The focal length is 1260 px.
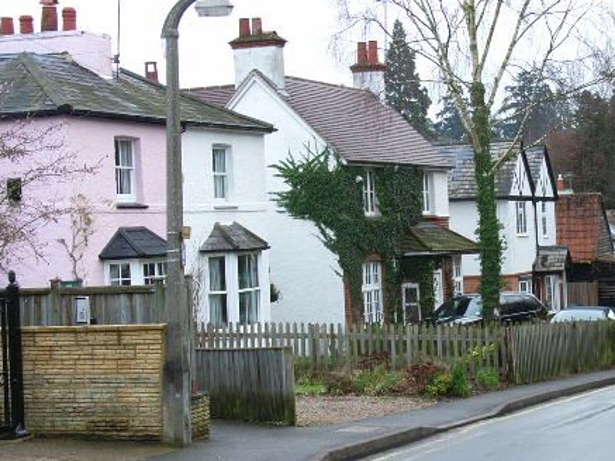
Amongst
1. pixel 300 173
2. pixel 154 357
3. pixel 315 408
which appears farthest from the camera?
pixel 300 173

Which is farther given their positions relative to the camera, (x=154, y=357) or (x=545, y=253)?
(x=545, y=253)

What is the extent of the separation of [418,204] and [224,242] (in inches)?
468

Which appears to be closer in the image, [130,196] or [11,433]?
[11,433]

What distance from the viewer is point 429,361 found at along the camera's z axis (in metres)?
26.0

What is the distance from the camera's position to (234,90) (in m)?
41.5

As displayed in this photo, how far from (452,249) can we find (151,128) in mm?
14517

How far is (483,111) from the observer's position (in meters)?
31.4

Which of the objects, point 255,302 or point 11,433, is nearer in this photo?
point 11,433

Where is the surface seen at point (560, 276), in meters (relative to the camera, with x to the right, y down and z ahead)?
(11.81, 2.13, 58.59)

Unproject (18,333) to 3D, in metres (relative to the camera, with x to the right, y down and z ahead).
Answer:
(-3.80, 1.36, 16.69)

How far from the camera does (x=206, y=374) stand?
20126mm

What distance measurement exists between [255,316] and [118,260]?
6.69 meters

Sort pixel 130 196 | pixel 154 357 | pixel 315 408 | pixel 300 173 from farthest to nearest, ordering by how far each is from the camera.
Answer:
pixel 300 173
pixel 130 196
pixel 315 408
pixel 154 357

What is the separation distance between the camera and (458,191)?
173 feet

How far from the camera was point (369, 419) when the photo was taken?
2057cm

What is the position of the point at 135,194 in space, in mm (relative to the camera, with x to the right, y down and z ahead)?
(-4117, -862, 30263)

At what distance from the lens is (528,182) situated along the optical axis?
55.8 meters

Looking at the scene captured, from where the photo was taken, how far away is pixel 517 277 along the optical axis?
5404 centimetres

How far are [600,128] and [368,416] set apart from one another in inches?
2415

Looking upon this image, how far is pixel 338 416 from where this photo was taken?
21171mm

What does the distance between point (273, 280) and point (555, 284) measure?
22881 millimetres

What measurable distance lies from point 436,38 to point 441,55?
1.43 ft
